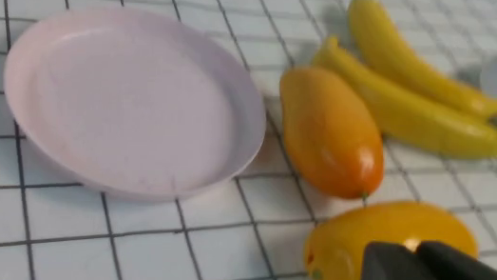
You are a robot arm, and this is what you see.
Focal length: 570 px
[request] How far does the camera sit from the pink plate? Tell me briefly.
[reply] The depth is 15.9 inches.
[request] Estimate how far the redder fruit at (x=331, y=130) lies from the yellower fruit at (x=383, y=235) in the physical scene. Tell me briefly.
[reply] ~3.1 inches
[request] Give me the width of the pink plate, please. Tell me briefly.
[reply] Approximately 6.9 inches.
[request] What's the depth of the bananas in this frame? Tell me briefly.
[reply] Estimated at 17.0 inches.
